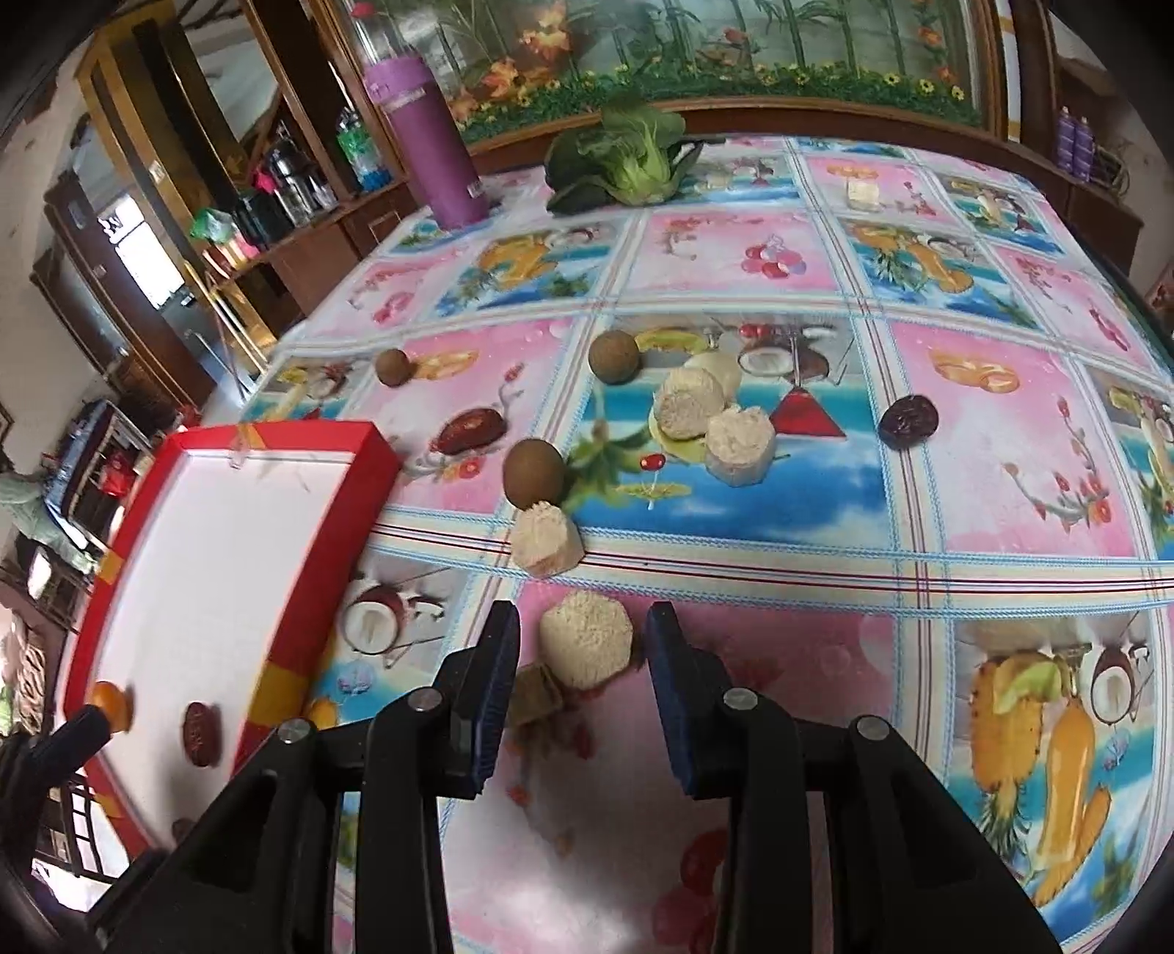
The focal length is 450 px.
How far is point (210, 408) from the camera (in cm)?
241.0
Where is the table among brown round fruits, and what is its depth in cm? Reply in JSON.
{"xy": [783, 581], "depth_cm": 12.8}
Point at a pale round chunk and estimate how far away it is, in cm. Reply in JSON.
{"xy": [585, 641], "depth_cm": 11.8}
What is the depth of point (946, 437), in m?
0.135
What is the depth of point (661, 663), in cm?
9.6
